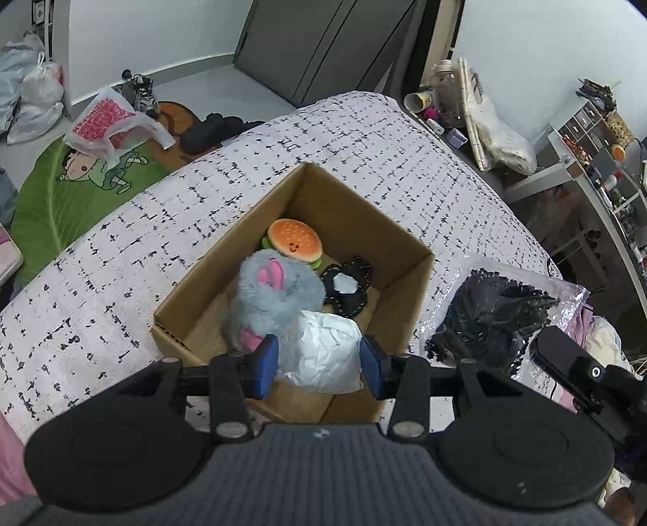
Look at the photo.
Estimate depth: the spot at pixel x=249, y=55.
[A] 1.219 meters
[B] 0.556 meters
[A] 1.219 meters
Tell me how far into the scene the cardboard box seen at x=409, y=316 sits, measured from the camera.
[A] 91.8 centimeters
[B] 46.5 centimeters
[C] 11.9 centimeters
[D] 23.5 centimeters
[D] 23.5 centimeters
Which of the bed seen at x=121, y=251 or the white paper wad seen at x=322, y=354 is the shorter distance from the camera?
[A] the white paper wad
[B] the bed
[A] the white paper wad
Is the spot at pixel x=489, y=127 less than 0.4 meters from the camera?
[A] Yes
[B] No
[B] No
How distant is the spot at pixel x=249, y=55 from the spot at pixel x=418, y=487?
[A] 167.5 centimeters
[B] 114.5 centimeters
[A] 167.5 centimeters
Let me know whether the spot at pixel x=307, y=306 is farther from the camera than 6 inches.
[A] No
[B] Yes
[B] Yes
